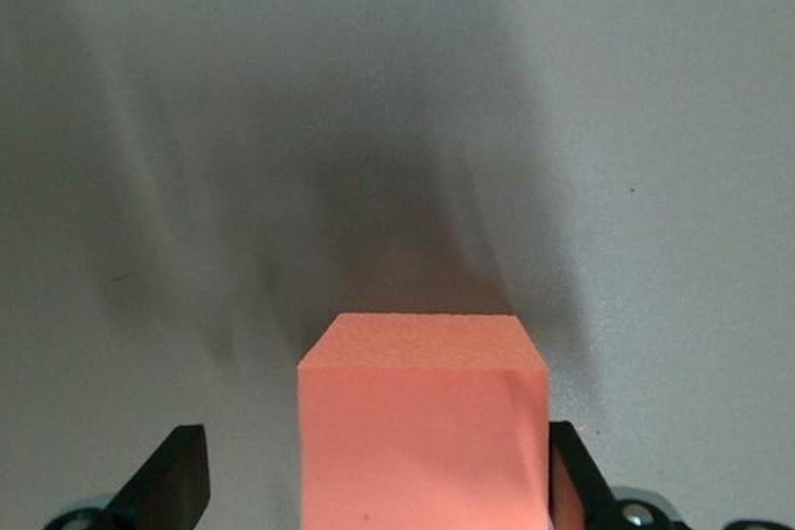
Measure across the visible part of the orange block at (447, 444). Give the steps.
Physical size ≈ 5.7 cm
Edges: (302, 444), (546, 444)
Size in pixels = 546 − 302 = 244 px
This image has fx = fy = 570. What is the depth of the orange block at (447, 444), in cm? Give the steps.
Depth = focal length × physical size / size in pixels = 570 × 5.7 / 244 = 13.3 cm
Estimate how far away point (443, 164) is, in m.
0.185
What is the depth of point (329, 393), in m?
0.133
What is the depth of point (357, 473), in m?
0.133
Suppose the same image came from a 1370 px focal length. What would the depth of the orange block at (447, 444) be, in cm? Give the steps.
Depth = focal length × physical size / size in pixels = 1370 × 5.7 / 244 = 32.0 cm
